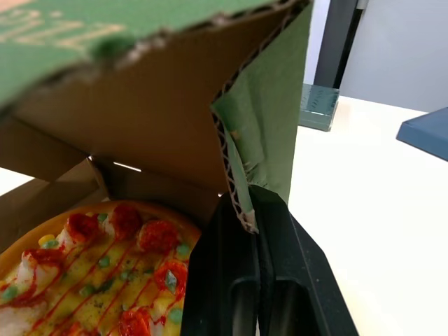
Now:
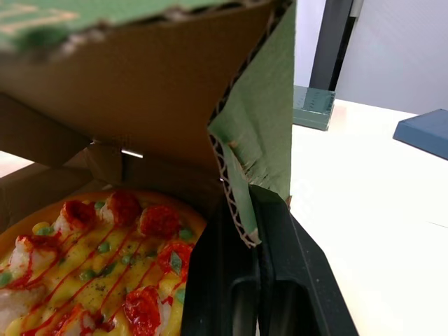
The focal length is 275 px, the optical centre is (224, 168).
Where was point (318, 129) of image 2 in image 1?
[321, 130]
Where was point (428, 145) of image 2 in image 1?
[431, 147]
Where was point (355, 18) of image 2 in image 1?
[362, 11]
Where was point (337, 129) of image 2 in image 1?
[340, 130]
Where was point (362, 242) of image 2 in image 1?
[359, 248]
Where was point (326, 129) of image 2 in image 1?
[329, 129]
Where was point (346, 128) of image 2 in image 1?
[348, 128]
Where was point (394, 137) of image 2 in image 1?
[397, 138]
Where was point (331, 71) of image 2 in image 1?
[336, 66]
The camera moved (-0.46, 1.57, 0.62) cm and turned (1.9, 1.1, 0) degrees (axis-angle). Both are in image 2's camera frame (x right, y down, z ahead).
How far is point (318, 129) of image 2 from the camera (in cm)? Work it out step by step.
Match in image 1: (321, 130)
Lens distortion: small
Corrected for the turn = (321, 130) rotated by (-1.9, -1.1, 0) degrees = (315, 139)
Shift in y = 139 - 129 = 10 px
Pixels from centre = 139 - 168 = -29 px
Depth = (focal length · move down - pixels from centre · move ahead) / shift = (275 · 1.57 - (-29) · 0.62) / 10 = (431.75 - (-17.98)) / 10 = 449.73 / 10 = 45.0 cm
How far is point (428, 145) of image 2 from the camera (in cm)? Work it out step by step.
Match in image 1: (431, 147)
Lens distortion: small
Corrected for the turn = (431, 147) rotated by (-1.9, -1.1, 0) degrees = (422, 156)
Shift in y = 156 - 145 = 11 px
Pixels from centre = 156 - 168 = -12 px
Depth = (focal length · move down - pixels from centre · move ahead) / shift = (275 · 1.57 - (-12) · 0.62) / 11 = (431.75 - (-7.44)) / 11 = 439.19 / 11 = 39.9 cm
